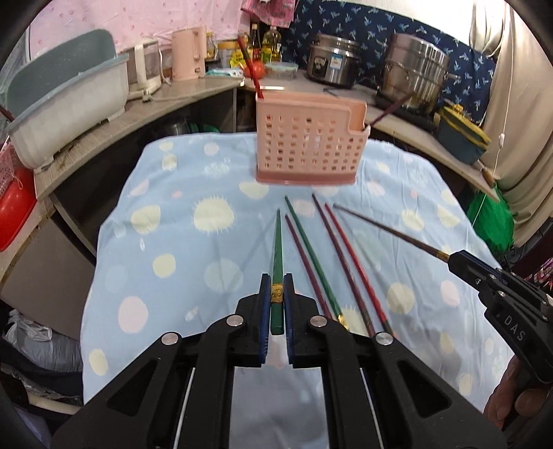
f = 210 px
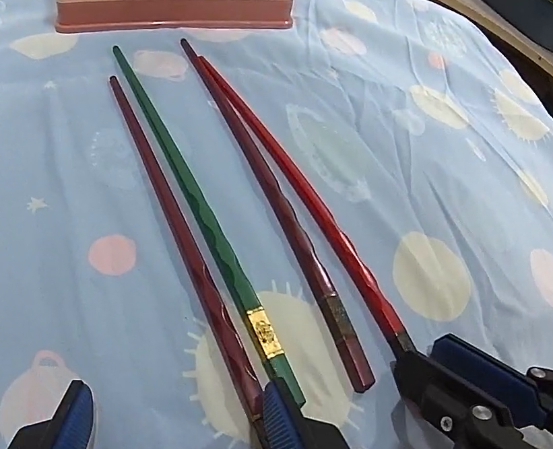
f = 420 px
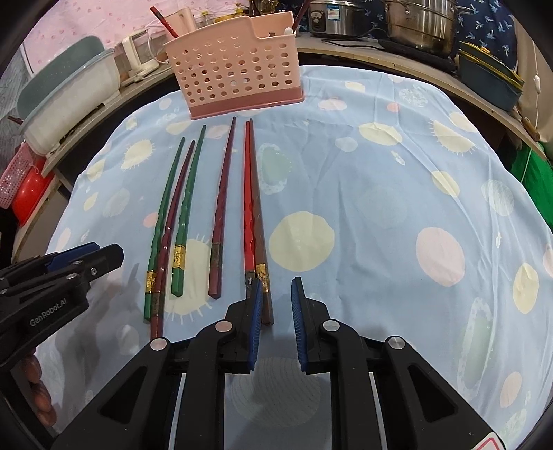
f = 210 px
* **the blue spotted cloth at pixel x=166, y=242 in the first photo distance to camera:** 26.6 centimetres
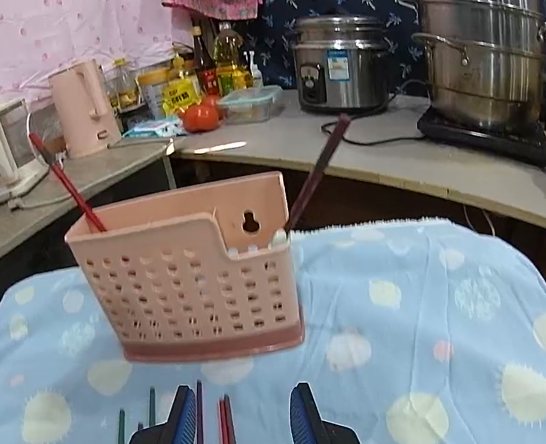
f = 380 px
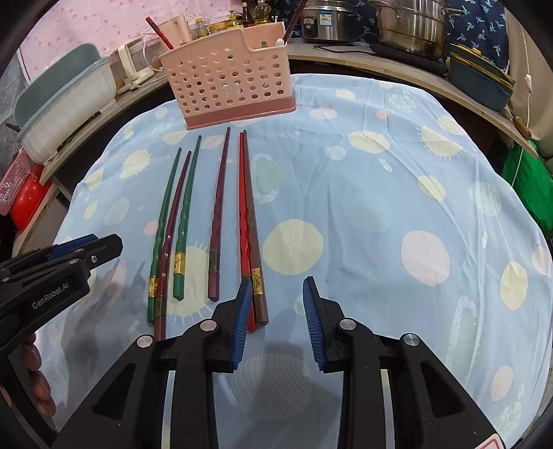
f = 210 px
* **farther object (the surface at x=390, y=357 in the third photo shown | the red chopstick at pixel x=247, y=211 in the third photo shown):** the red chopstick at pixel x=247, y=211 in the third photo shown
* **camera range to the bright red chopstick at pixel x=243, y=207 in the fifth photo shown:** 18.7 centimetres
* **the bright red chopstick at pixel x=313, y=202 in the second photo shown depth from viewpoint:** 19.5 centimetres
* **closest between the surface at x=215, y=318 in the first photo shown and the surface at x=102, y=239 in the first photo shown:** the surface at x=215, y=318 in the first photo shown
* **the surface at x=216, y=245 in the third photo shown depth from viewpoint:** 15.2 centimetres
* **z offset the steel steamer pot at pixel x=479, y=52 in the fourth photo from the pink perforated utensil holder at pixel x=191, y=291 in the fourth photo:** 26.8 centimetres
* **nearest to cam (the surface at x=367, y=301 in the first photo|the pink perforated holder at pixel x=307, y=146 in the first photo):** the surface at x=367, y=301 in the first photo
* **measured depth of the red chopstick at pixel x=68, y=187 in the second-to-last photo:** 32.0 centimetres
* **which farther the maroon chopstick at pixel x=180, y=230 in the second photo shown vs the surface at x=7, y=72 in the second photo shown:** the surface at x=7, y=72 in the second photo shown
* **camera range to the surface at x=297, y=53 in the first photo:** 101.6 centimetres
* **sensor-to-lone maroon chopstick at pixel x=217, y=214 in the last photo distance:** 18.5 centimetres
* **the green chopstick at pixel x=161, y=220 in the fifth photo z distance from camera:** 19.5 centimetres
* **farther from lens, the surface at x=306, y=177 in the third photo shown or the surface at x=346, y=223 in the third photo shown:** the surface at x=306, y=177 in the third photo shown
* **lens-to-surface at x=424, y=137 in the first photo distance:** 59.4 centimetres
